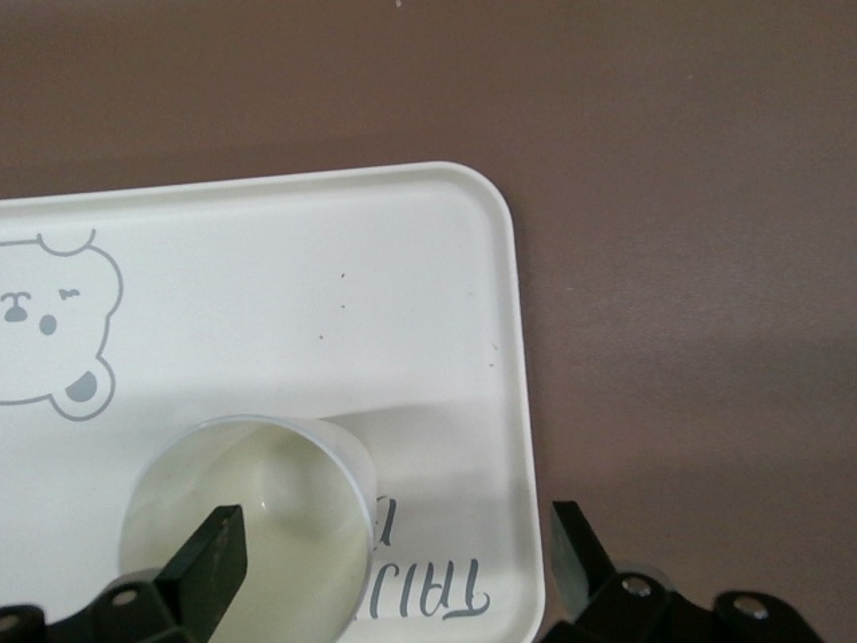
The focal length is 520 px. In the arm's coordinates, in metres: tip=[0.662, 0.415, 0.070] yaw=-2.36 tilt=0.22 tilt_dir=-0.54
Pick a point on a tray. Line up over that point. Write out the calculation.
Tray: pixel (346, 298)
Where the gripper would land: (415, 472)
Gap right in the picture ≈ -0.030 m
Gap up in the picture ≈ 0.079 m
Picture right, in the arm's axes = (cos(yaw), sin(yaw)) = (cos(-2.36), sin(-2.36)) = (-0.710, -0.704)
Picture up, in the arm's axes = (-sin(yaw), cos(yaw)) = (0.704, -0.710)
Move = gap right × picture right + gap up × picture up = -0.030 × (-0.710, -0.704) + 0.079 × (0.704, -0.710) = (0.077, -0.035) m
Target = tip + move = (0.662, 0.415) + (0.077, -0.035) = (0.739, 0.380) m
Distance to move = √(0.077² + (-0.035)²) = 0.085 m
Lined up before moving (within 0.02 m)? 0.085 ≥ 0.02, so no
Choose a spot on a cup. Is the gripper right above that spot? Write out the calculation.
Cup: pixel (299, 476)
Where the gripper would land: (415, 472)
Gap right in the picture ≈ -0.052 m
Gap up in the picture ≈ -0.001 m
Picture right, in the arm's axes = (cos(yaw), sin(yaw)) = (cos(-2.36), sin(-2.36)) = (-0.710, -0.704)
Picture up, in the arm's axes = (-sin(yaw), cos(yaw)) = (0.704, -0.710)
Move = gap right × picture right + gap up × picture up = -0.052 × (-0.710, -0.704) + (-0.001) × (0.704, -0.710) = (0.036, 0.037) m
Target = tip + move = (0.662, 0.415) + (0.036, 0.037) = (0.698, 0.452) m
Distance to move = √(0.036² + 0.037²) = 0.052 m
Lined up (within 0.02 m)? 0.052 ≥ 0.02, so no
